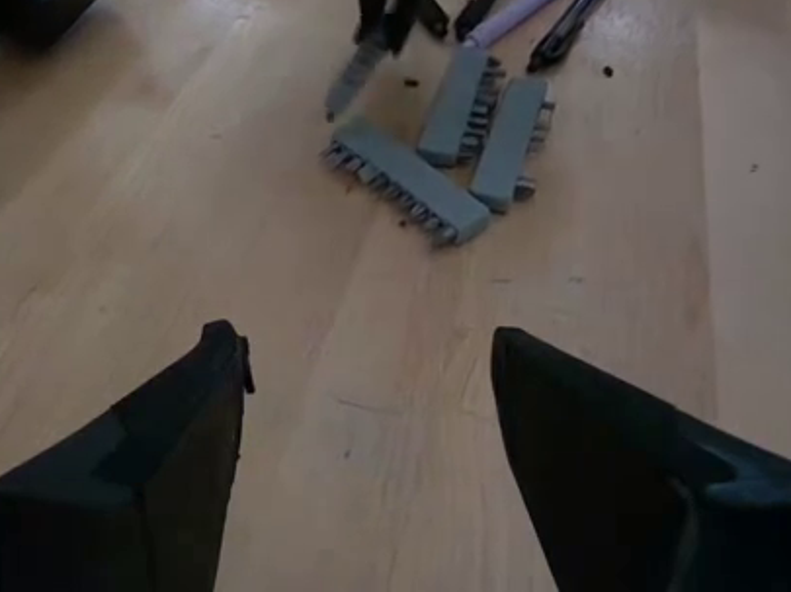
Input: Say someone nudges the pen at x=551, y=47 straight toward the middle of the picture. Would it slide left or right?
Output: left
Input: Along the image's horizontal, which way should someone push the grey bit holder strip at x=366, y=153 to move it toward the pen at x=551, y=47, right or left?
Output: right
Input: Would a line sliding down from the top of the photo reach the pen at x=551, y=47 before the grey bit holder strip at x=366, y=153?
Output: yes
